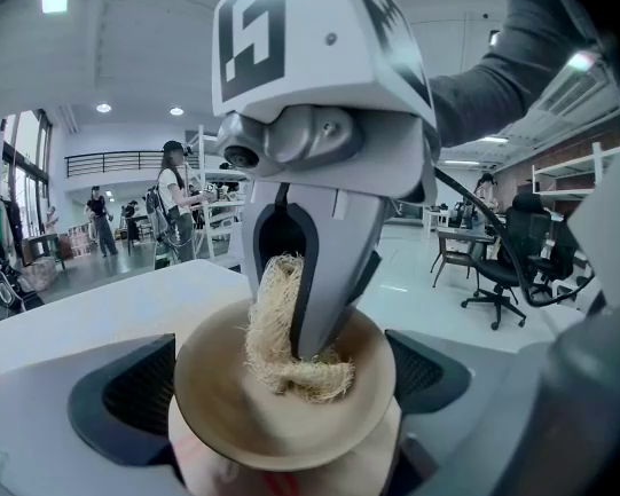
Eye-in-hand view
What's the distance to the spot at (354, 191) from the camera position? Roughly is fine. Tell me briefly.
Roughly 9 cm from the viewpoint.
So how far away from us is the spot at (379, 218) in this picture? Roughly is fine. Tell me briefly.
The depth is 8 cm.
Say how far the spot at (193, 322) is from the spot at (379, 218). Roughly is fine. Tell me briefly.
Best guess: 21 cm.
whats closer to the camera the spot at (193, 322) or the spot at (354, 253)
Tell me briefly.
I'd say the spot at (354, 253).
Say the depth of the spot at (224, 291). Roughly is fine. Tell me briefly.
Depth: 24 cm.
